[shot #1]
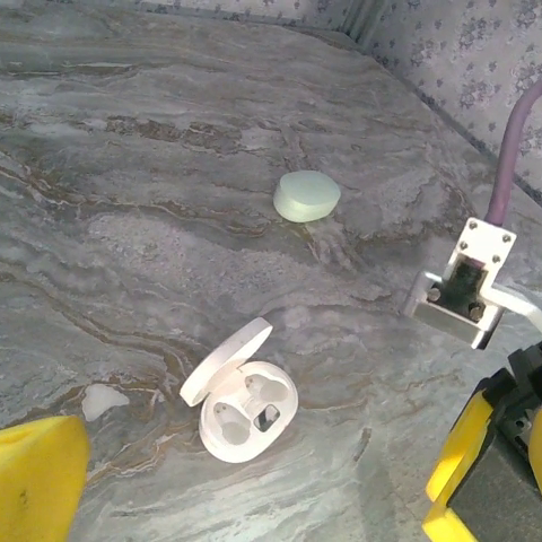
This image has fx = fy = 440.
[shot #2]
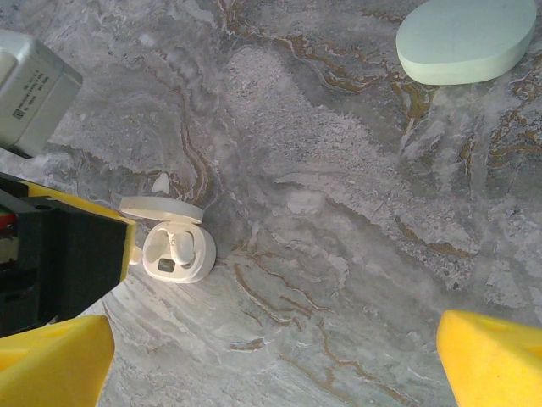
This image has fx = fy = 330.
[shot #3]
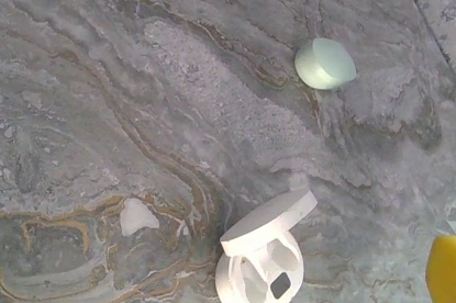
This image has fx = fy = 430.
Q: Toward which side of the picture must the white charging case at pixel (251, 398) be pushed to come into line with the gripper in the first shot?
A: Right.
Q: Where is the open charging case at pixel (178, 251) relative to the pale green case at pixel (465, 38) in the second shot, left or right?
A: Left.
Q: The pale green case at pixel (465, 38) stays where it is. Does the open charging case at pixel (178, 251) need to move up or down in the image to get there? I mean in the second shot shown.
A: Up.
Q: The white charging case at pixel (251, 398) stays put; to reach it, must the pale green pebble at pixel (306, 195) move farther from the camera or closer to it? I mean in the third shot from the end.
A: Closer.
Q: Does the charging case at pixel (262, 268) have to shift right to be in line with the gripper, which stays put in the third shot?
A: No.
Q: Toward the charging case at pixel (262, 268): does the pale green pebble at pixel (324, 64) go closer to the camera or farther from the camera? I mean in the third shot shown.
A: Closer.
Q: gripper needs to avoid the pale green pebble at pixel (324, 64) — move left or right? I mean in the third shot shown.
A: Left.
